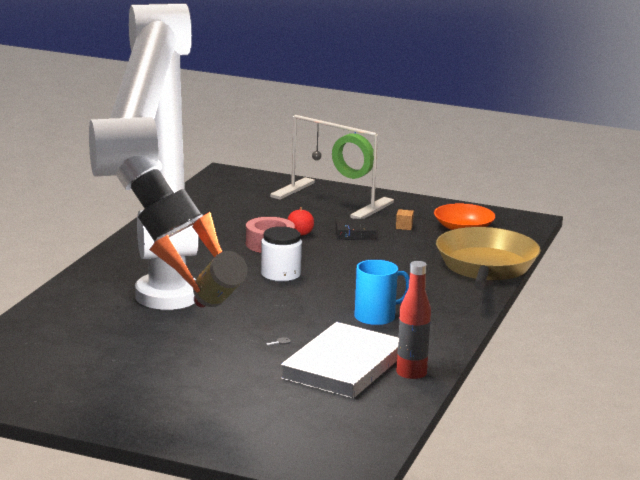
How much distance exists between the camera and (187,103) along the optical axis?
311.16 inches

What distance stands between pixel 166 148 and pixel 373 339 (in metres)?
0.59

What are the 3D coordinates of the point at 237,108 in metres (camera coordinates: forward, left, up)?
(7.852, 0.417, 0.665)

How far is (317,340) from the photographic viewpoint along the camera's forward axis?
310.6cm

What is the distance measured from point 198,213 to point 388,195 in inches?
48.76

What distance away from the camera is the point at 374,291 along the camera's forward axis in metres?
3.23

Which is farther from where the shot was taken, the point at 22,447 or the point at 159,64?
the point at 22,447

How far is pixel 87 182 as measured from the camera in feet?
22.14

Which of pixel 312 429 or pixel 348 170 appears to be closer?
pixel 312 429

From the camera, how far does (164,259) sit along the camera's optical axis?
2.81 m

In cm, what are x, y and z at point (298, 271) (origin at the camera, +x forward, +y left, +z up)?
(346.4, 4.8, -7.0)

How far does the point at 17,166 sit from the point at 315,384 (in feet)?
13.77

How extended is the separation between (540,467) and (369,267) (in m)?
1.52

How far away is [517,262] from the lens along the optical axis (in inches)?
141.73

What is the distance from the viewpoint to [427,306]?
2991mm

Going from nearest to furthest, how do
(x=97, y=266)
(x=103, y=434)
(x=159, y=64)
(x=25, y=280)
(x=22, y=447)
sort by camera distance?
(x=103, y=434) < (x=159, y=64) < (x=97, y=266) < (x=22, y=447) < (x=25, y=280)

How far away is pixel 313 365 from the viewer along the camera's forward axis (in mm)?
3001
